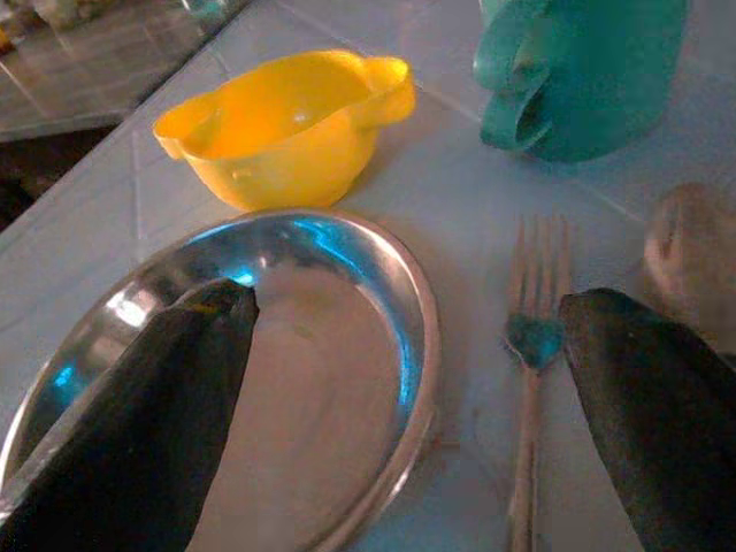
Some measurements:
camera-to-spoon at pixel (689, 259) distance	6.3 in
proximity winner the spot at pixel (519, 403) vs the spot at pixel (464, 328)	The spot at pixel (519, 403)
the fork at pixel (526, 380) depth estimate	6.0 in
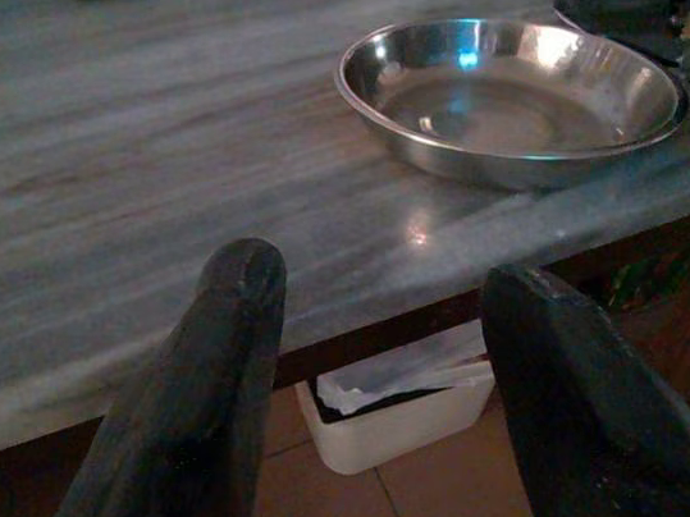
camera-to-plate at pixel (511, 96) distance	10.2 in
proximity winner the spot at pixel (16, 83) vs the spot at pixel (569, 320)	The spot at pixel (569, 320)
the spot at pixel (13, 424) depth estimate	5.7 in
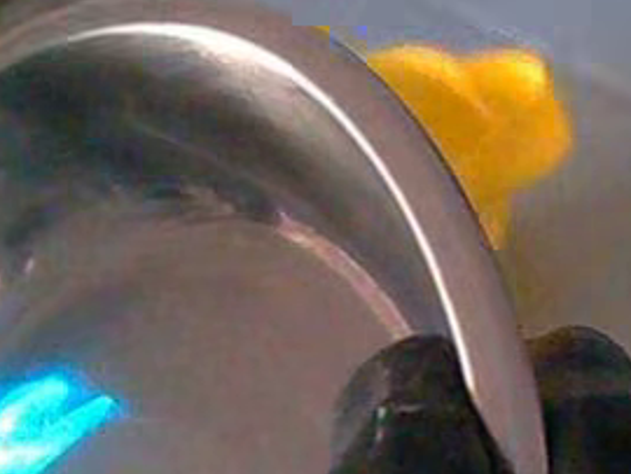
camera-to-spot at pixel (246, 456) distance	5.3 in
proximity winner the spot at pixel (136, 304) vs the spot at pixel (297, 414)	The spot at pixel (297, 414)
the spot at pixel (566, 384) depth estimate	2.9 in
